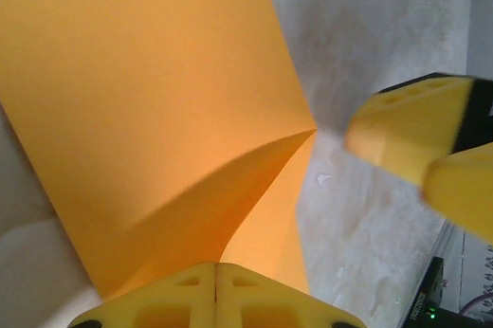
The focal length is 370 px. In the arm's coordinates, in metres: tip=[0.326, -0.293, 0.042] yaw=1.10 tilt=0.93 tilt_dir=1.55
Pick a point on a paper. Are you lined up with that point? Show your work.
Paper: pixel (125, 36)
Spot straight below the gripper: (150, 257)
Gap right in the image ≈ -0.008 m
Gap up in the image ≈ 0.062 m
Image right, in the arm's axes = (cos(yaw), sin(yaw)) = (cos(1.10), sin(1.10)) = (0.454, 0.891)
Image up, in the arm's axes = (-sin(yaw), cos(yaw)) = (-0.891, 0.454)
Move = gap right × image right + gap up × image up = -0.008 × (0.454, 0.891) + 0.062 × (-0.891, 0.454) = (-0.059, 0.021) m
New position = tip + move = (0.326, -0.293) + (-0.059, 0.021) = (0.267, -0.272) m
Distance to move = √((-0.059)² + 0.021²) = 0.063 m
Lined up (within 0.02 m)? 0.063 ≥ 0.02, so no
